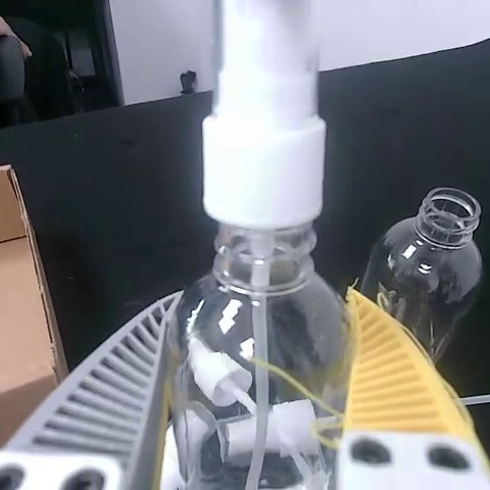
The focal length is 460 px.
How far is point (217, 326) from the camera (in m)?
0.099
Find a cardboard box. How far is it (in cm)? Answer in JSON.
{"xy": [4, 359], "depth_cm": 25.2}
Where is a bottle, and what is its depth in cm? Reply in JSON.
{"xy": [425, 270], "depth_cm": 17.0}
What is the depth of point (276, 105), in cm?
8.8
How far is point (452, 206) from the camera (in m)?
0.173
